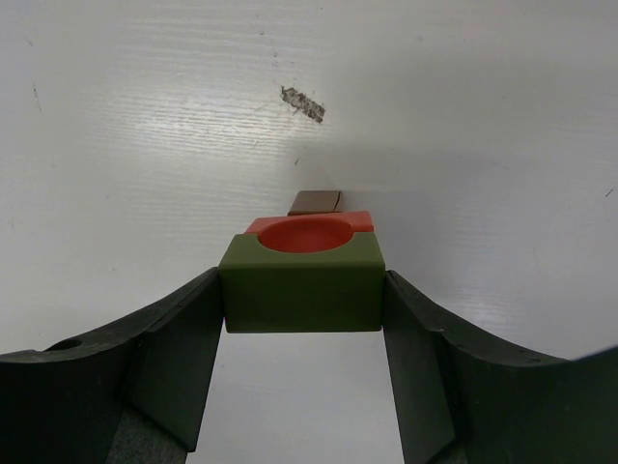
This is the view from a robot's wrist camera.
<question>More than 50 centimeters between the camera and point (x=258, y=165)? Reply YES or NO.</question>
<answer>NO</answer>
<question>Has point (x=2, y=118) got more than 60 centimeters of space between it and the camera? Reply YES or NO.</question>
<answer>NO</answer>
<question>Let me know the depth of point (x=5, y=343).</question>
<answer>29.9 centimeters</answer>
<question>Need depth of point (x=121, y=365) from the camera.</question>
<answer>7.0 centimeters</answer>
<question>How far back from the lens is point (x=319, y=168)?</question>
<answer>24.8 centimeters</answer>
